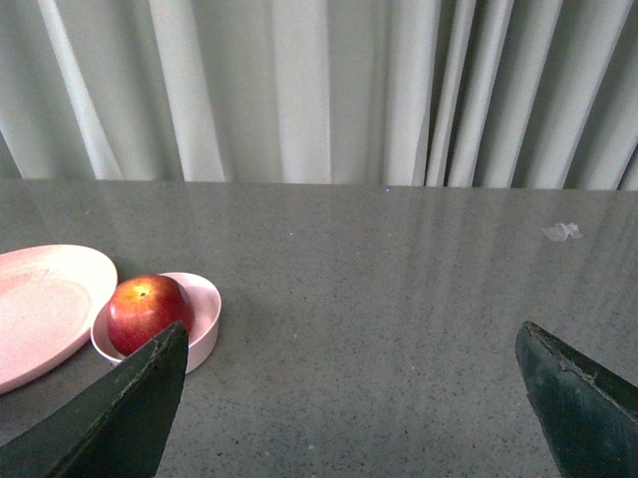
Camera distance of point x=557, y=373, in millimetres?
approx. 84mm
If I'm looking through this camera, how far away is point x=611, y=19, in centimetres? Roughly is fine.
approx. 53cm
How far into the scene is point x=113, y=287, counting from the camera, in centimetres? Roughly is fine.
approx. 45cm
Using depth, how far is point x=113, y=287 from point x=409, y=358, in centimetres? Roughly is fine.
approx. 34cm
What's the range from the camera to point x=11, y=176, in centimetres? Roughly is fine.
approx. 76cm
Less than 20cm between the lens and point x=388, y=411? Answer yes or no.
no
